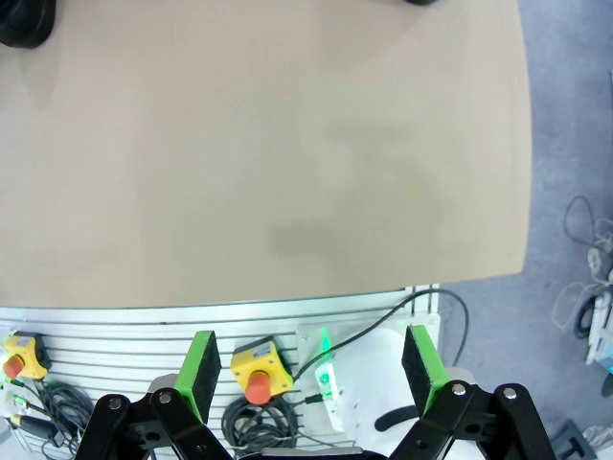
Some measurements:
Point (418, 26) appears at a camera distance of 32 centimeters.
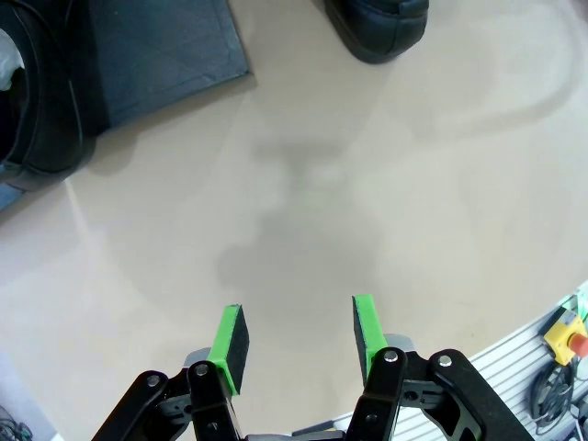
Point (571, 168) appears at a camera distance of 31 centimeters.
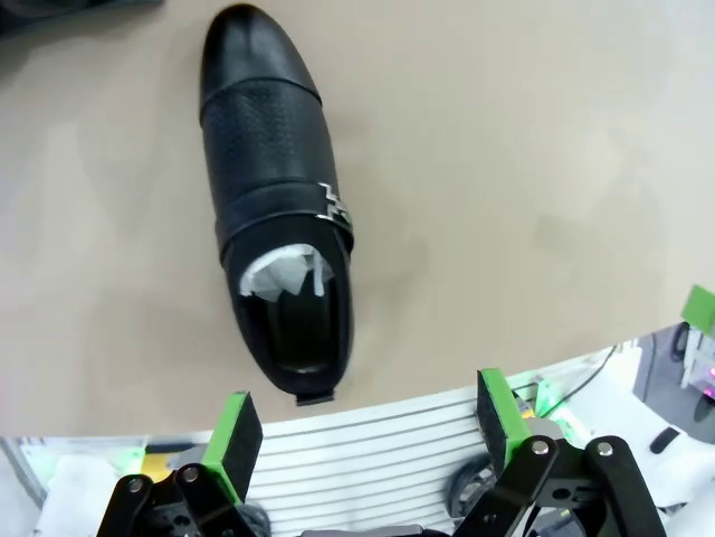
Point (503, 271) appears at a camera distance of 35 centimeters.
